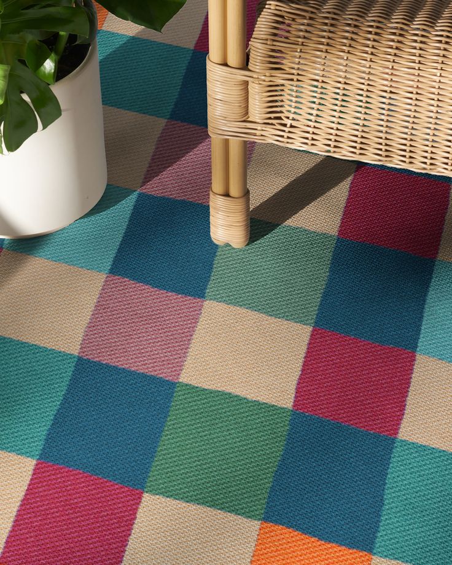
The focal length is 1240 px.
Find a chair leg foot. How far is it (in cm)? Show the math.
Location: (229, 219)
Endpoints: (226, 195), (234, 247)
Apparent size = √((234 − 226)² + (247 − 195)²) = 53 px
True size ≈ 5.5 cm
Distance from the camera = focal length × true size ÷ apparent size = 1240 × 5.5 ÷ 53 = 128.7 cm
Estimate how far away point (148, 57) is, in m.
1.52
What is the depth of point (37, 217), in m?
1.32
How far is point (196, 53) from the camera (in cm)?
152.3
